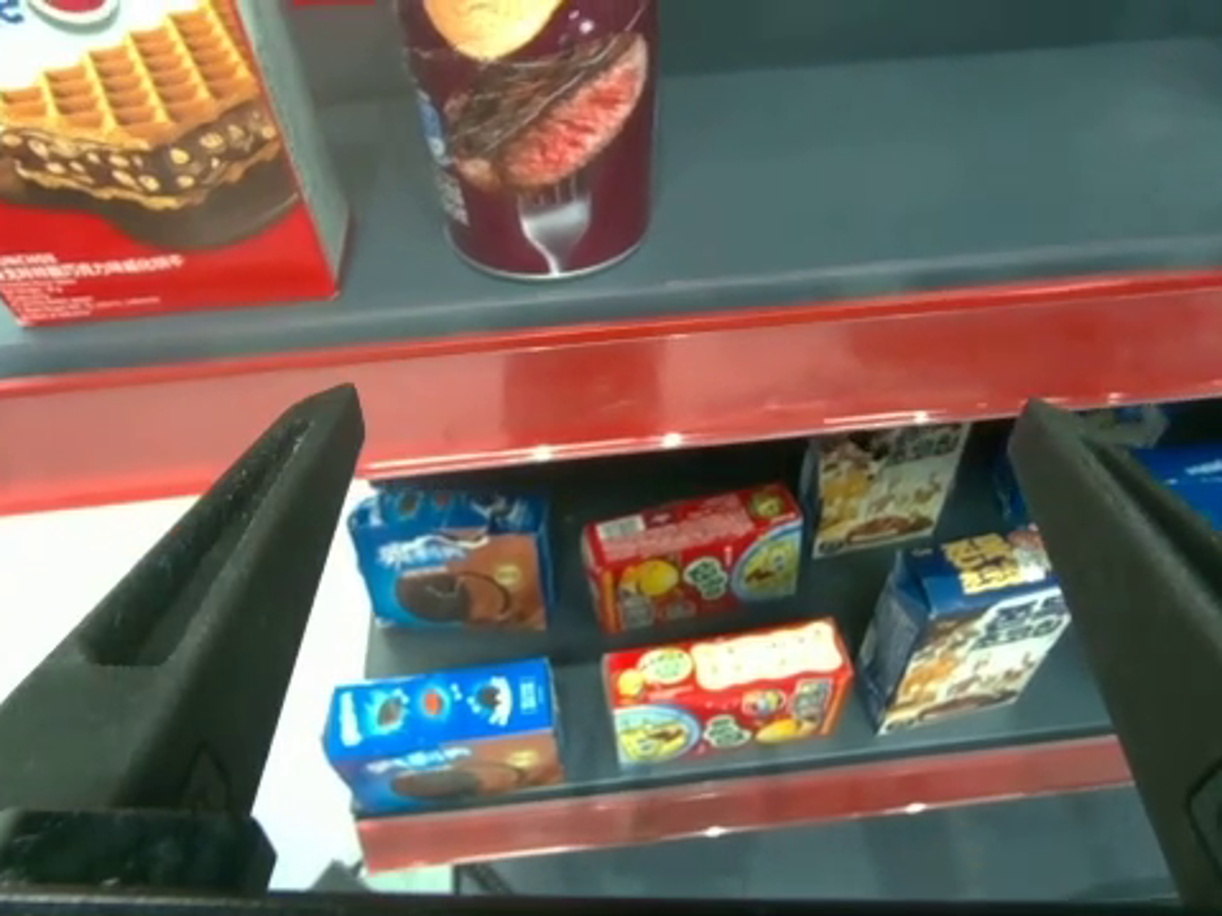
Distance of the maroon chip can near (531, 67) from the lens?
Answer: Roughly 18.7 cm.
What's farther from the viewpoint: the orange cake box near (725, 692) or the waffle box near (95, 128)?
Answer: The orange cake box, by depth.
